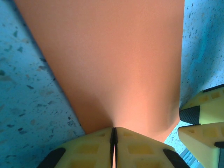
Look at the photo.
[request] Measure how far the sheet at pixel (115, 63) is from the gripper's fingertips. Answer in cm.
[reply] 4.9
